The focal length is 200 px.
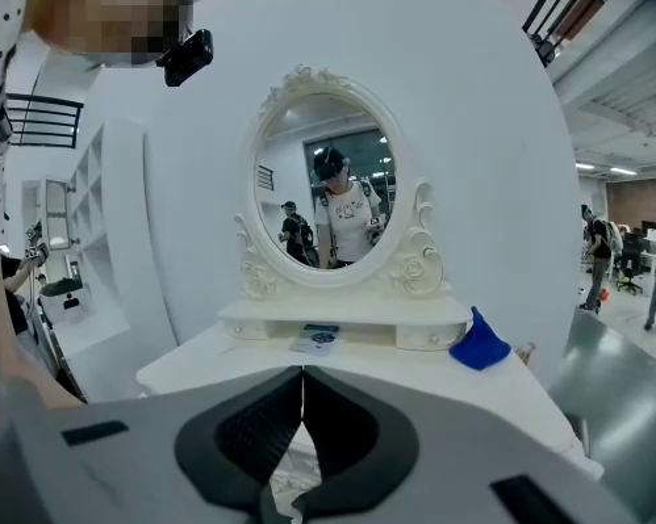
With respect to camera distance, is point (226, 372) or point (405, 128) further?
point (405, 128)

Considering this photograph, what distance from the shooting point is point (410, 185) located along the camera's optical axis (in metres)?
0.51

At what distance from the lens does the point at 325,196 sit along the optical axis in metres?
0.60

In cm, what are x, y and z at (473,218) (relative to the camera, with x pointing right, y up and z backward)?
(41.0, 12.1, -49.9)

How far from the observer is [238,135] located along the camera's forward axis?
624mm

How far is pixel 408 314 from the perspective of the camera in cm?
48.0

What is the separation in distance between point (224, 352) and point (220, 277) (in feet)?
1.15

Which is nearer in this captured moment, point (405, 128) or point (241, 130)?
point (405, 128)

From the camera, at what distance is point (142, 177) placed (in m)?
0.78

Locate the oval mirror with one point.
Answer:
[325,196]

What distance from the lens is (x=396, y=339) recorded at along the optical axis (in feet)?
1.59

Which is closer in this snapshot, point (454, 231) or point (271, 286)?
point (454, 231)

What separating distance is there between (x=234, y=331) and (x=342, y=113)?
77.5 cm

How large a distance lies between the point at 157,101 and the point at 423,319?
1614mm

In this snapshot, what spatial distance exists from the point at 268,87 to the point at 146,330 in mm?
1278

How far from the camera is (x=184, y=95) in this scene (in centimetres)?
65.5

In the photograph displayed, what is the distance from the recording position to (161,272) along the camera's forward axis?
88.1 cm

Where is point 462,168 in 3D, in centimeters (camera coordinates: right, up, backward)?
(37.8, 25.7, -48.3)
